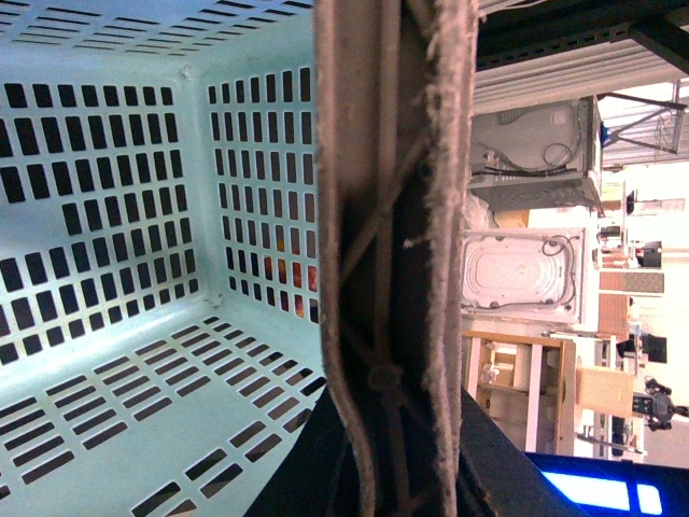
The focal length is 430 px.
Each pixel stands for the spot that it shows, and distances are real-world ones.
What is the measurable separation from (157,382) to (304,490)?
27.4 cm

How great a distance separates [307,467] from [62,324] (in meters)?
0.300

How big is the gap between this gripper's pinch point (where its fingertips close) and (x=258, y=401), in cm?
21.0

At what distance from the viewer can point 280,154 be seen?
29.5 cm

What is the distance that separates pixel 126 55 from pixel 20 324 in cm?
18.9

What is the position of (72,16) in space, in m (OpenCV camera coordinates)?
(-0.125, -0.114, 0.196)

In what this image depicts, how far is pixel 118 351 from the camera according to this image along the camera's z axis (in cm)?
32.6

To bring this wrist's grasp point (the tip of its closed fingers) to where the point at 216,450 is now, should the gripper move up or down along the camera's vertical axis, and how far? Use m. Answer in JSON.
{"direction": "down", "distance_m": 0.089}

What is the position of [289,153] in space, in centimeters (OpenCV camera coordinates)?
(-3.7, -7.4, 29.0)

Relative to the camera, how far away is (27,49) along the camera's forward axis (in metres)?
0.238

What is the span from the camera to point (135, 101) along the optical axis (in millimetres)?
296

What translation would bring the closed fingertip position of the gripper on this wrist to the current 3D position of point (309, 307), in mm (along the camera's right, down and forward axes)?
(-35, 11, 220)

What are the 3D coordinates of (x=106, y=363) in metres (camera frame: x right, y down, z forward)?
(-0.177, 0.074, 0.318)

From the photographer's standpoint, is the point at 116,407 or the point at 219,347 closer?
the point at 116,407

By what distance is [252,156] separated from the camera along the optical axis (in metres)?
0.312

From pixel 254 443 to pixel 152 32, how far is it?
24.2 cm

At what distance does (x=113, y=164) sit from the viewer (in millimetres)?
297

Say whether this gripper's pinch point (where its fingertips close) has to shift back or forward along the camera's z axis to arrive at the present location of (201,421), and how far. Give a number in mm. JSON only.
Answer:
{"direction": "forward", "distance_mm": 170}

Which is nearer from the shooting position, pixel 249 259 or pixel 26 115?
pixel 26 115

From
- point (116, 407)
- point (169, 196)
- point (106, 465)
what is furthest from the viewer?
point (169, 196)

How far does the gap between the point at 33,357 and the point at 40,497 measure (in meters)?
0.104

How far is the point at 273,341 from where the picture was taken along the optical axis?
1.129 ft

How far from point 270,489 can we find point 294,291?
10.48 inches

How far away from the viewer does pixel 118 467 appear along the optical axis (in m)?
0.240

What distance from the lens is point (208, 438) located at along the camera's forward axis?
0.854ft

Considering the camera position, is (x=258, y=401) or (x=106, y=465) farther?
(x=258, y=401)

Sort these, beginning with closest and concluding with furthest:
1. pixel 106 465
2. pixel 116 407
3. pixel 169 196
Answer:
pixel 106 465
pixel 116 407
pixel 169 196
